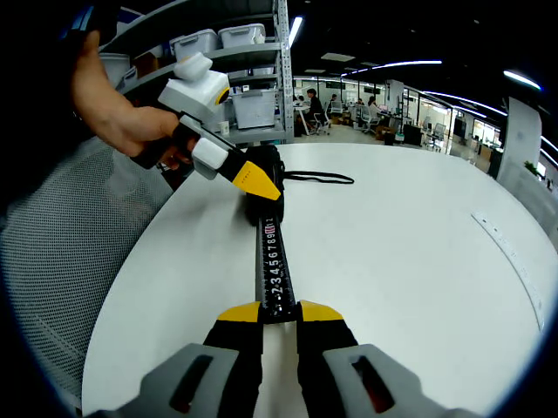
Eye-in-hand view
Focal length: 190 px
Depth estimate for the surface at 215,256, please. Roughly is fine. approx. 19 centimetres
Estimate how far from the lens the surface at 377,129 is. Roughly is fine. approx. 403 centimetres
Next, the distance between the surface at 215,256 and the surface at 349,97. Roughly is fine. approx. 678 centimetres
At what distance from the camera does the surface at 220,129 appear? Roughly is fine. approx. 116 centimetres
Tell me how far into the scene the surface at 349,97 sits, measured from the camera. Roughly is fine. approx. 506 centimetres
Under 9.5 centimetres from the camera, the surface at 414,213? no
